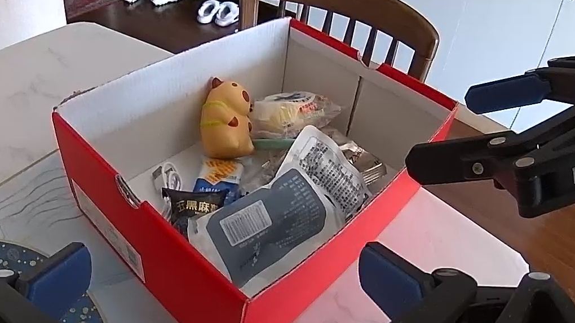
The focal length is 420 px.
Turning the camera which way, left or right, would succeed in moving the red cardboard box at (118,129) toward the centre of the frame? left
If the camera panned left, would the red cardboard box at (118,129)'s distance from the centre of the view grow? no
